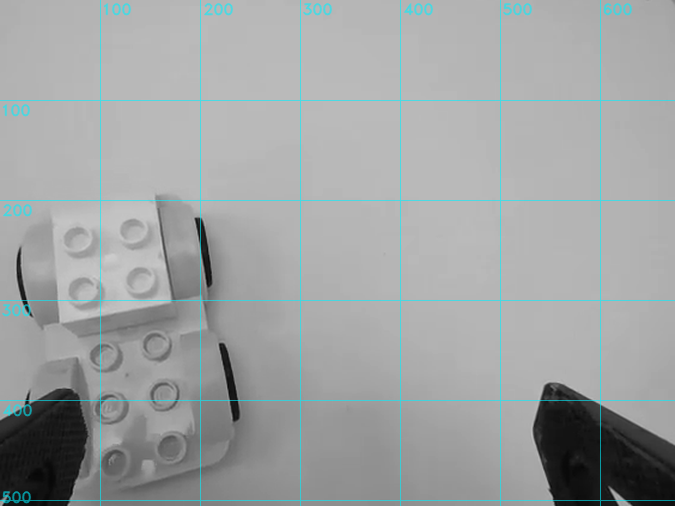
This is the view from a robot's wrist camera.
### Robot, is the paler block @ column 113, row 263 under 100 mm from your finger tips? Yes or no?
Yes.

